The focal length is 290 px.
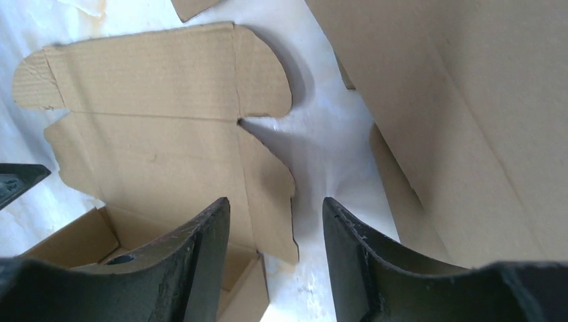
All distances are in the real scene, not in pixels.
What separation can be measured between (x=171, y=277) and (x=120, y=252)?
276 millimetres

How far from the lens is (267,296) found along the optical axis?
0.696ft

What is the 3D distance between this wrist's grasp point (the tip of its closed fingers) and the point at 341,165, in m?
0.04

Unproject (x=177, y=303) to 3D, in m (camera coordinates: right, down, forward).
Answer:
(-0.026, 0.035, 0.071)

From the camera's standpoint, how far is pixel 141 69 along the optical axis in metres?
0.19

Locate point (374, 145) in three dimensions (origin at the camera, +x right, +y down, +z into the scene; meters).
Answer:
(0.042, -0.008, 0.133)

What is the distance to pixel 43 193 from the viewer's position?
344 millimetres

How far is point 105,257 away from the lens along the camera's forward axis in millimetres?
288

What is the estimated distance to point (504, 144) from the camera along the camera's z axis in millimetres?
103

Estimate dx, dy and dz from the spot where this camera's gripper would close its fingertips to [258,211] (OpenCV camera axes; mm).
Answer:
(-12, 11, 36)

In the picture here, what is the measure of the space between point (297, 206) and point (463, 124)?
0.309 ft

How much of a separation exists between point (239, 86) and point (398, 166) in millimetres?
91

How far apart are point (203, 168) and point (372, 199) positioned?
11.1cm

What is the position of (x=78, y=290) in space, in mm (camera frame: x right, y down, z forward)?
(-29, 18, 41)

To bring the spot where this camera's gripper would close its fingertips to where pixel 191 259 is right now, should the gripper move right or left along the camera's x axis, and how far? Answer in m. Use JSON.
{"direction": "left", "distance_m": 0.022}

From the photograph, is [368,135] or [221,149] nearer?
[368,135]

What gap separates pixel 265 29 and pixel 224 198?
0.08 meters

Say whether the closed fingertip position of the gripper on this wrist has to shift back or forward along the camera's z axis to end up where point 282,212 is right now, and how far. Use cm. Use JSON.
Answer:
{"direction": "forward", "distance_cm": 2.7}

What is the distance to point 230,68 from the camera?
15.7 cm

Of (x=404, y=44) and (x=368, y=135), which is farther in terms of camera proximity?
(x=368, y=135)

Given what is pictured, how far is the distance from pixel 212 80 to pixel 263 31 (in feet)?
0.14

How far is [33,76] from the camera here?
0.844 ft

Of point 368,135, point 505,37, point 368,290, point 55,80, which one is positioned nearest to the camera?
point 368,290

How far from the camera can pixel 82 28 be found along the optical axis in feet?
0.66

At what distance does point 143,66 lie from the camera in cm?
18.7

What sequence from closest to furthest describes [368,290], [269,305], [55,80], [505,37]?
[368,290]
[505,37]
[269,305]
[55,80]
